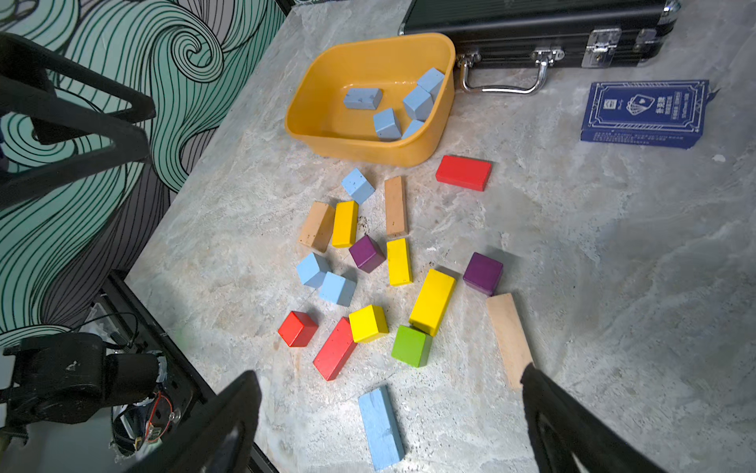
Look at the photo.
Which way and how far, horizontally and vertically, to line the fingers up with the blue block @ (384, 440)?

Left: 0.1 inches, then down: 7.6 inches

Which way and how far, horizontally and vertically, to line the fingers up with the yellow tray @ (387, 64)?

Right: 0.0 inches, then up: 4.8 inches

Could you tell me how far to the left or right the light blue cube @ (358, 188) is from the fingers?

Left: 1.5 inches

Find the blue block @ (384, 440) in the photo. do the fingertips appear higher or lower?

Higher

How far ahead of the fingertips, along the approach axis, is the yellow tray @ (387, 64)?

16.0 inches

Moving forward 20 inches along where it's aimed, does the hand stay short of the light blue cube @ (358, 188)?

Nope

